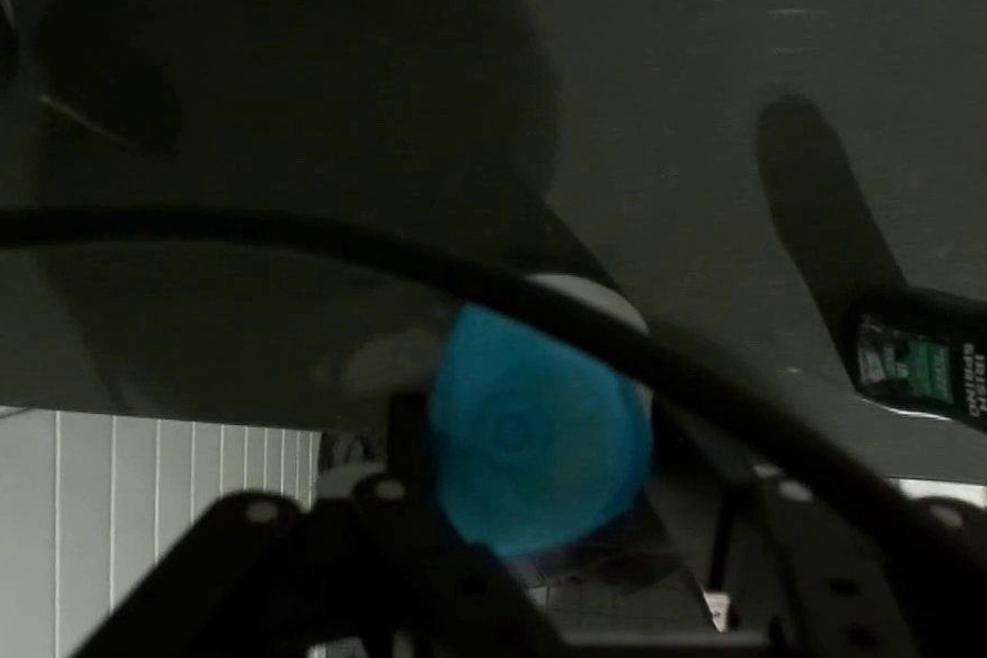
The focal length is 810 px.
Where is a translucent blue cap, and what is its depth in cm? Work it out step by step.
Location: (540, 447)
Endpoints: (429, 405), (640, 496)
Size in pixels = √((640 - 429)² + (496 - 405)²) = 230 px
Real size ≈ 4.3 cm
Distance = focal length · real size / size in pixels = 810 · 4.3 / 230 = 15.1 cm
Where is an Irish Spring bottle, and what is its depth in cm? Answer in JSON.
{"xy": [934, 360], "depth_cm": 25.8}
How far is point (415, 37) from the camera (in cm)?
33.6
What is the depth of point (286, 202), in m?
0.35
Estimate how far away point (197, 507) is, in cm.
77.0
